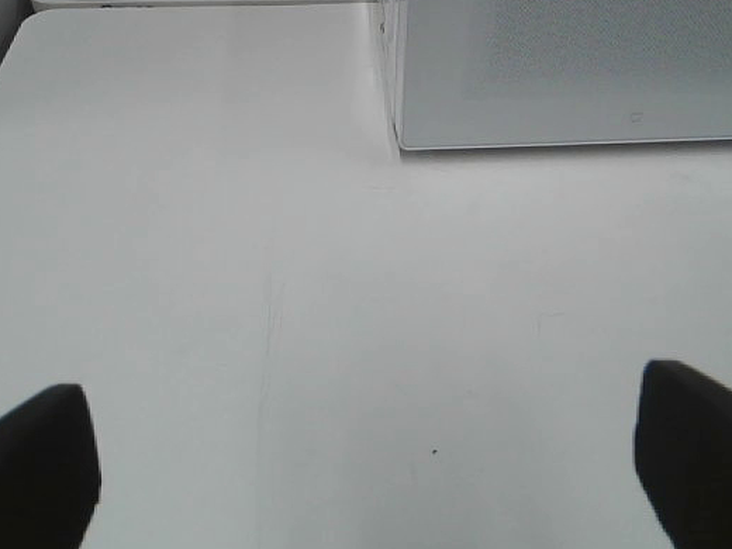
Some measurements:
[request] Which is closer to where the photo was taken from, pixel <30, 461> or pixel <555, 165>? Reply in plain English.
[reply] The closer one is pixel <30, 461>.
[request] Which is closer to where the photo was taken from, pixel <722, 4> or pixel <103, 441>? Reply in plain English.
[reply] The closer one is pixel <103, 441>.
[request] Which is closer to where the photo was taken from, pixel <241, 332> or pixel <437, 118>? Reply in plain English.
[reply] The closer one is pixel <241, 332>.
[request] What's the distance from my viewpoint to the microwave @ <600, 44>? Reply in plain English.
[reply] It's 46.9 centimeters away.
[request] Quick one: depth of pixel <334, 389>? Reply in plain English.
[reply] The depth is 41.2 centimeters.
[request] Not the pixel distance, the real one: how far is the microwave @ <600, 44> from pixel <437, 118>? Reply in plain English.
[reply] Looks like 12.1 centimeters.
[request] How far is pixel <722, 4> from pixel <30, 461>? Reply in plain English.
[reply] Roughly 49.3 centimeters in a straight line.
[request] Checking: how far is pixel <241, 332> from pixel <555, 165>? Reply in plain English.
[reply] They're about 27.4 centimeters apart.
